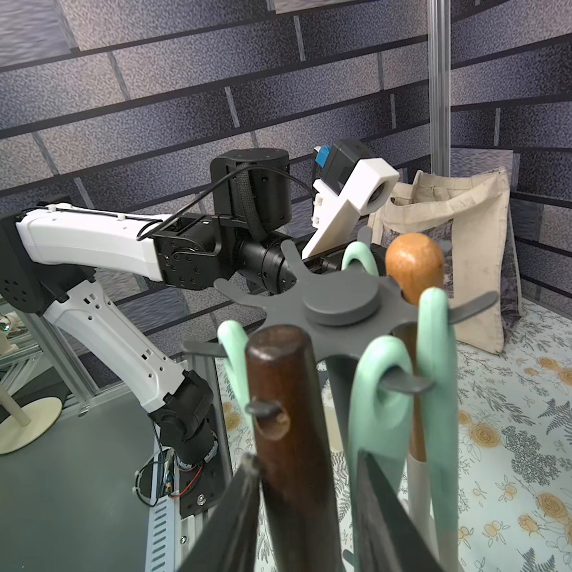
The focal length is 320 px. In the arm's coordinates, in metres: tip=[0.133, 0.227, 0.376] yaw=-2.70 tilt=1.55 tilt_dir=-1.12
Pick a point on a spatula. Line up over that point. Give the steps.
Spatula: pixel (282, 396)
Going straight down, the gripper lands at: (305, 471)
Offset right in the image ≈ 0.000 m
Offset up in the image ≈ -0.002 m
Image right, in the arm's axes = (cos(yaw), sin(yaw)) = (cos(-2.70), sin(-2.70)) = (-0.904, -0.427)
Image up, in the arm's axes = (-sin(yaw), cos(yaw)) = (0.427, -0.904)
Move = offset right * image right + offset up * image up = 0.000 * (-0.904, -0.427) + (-0.002) * (0.427, -0.904) = (-0.001, 0.002) m
Target = tip + move = (0.133, 0.227) + (-0.001, 0.002) = (0.132, 0.229) m
Length of the move = sqrt((-0.001)^2 + 0.002^2) = 0.002 m
Lined up before the move (within 0.02 m)? 0.002 < 0.02, so yes
